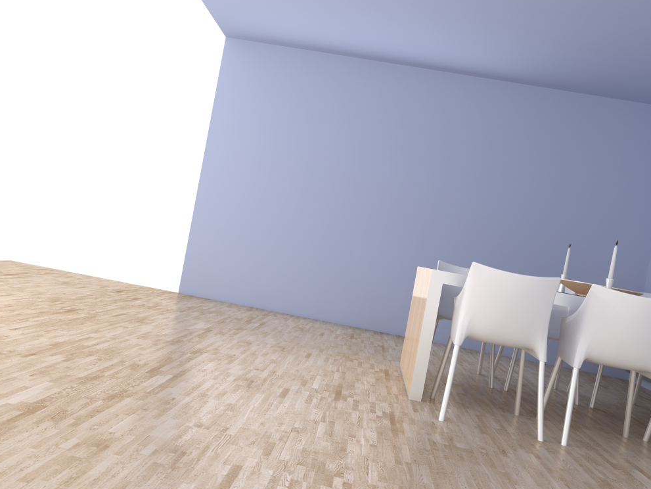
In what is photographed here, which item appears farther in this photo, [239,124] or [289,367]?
[239,124]

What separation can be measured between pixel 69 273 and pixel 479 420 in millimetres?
4560

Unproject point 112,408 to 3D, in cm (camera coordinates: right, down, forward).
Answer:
(-79, 60, 215)

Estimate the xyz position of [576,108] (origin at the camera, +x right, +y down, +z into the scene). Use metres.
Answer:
(2.49, -1.35, 5.76)

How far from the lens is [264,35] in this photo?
5785mm

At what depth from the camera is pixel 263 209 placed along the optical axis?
19.6ft

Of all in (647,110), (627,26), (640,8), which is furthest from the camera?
(647,110)

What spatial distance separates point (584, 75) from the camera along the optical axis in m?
5.27

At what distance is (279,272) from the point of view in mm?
5959

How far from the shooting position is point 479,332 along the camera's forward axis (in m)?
2.93

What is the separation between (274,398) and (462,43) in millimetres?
3717

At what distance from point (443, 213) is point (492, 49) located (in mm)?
1613

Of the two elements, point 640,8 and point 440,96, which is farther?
point 440,96

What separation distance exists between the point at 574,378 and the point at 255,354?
1819 millimetres

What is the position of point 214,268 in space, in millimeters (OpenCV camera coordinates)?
(-1144, 247, 6012)

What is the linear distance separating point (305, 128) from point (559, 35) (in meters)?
2.52

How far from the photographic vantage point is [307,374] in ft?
10.8

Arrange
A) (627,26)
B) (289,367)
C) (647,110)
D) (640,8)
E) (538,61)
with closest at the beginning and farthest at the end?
(289,367)
(640,8)
(627,26)
(538,61)
(647,110)

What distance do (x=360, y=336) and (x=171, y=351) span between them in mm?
2356

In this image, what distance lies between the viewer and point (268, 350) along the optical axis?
3.81 m

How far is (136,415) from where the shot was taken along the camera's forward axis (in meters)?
2.12

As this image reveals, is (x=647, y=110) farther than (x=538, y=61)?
Yes

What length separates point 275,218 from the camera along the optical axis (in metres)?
5.97
